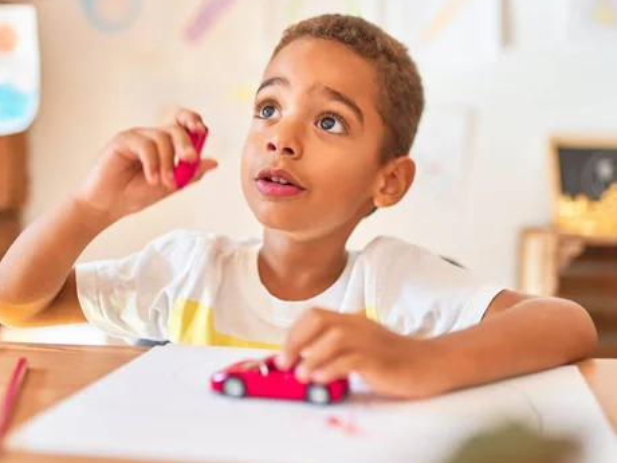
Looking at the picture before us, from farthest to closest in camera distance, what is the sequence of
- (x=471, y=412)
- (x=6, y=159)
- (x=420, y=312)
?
(x=6, y=159)
(x=420, y=312)
(x=471, y=412)

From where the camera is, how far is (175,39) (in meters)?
2.32

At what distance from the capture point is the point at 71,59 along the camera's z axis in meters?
2.32

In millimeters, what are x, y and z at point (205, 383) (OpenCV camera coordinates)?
(-64, 95, 496)

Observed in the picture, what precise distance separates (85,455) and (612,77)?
2264 millimetres

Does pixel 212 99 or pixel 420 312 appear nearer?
pixel 420 312

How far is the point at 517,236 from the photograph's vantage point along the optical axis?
7.58 ft

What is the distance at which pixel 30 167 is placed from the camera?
2325 millimetres

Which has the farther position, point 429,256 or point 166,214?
point 166,214

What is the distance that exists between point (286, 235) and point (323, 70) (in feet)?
0.61

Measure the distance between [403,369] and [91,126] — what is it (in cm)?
201

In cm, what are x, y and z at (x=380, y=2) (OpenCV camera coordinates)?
(21, -67, 230)

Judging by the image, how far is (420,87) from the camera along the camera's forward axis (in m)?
1.03

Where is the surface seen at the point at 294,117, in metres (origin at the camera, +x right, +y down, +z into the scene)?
(-0.01, -0.12, 0.81)

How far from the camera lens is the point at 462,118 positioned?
230cm

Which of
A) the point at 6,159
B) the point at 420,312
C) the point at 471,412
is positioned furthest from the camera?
the point at 6,159

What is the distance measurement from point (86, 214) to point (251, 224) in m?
1.49

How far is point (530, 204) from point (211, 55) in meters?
1.03

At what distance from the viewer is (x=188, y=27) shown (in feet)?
7.60

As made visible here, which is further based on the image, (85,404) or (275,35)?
(275,35)

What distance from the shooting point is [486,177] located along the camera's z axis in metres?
2.31

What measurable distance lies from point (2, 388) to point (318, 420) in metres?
0.20

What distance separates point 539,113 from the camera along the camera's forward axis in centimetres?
230
